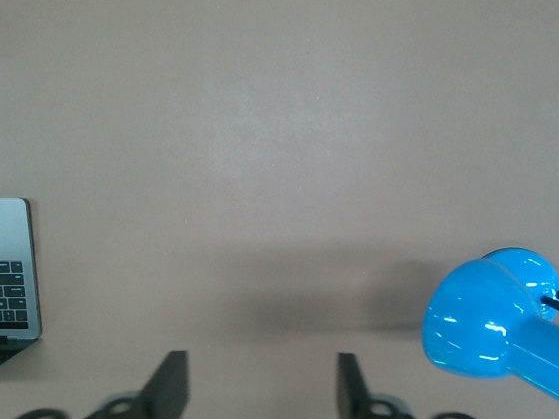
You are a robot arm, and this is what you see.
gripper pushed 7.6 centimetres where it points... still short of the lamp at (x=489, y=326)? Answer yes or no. Yes.
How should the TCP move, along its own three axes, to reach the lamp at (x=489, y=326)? Right 7.0 inches, down 1.5 inches and forward 6.0 inches.
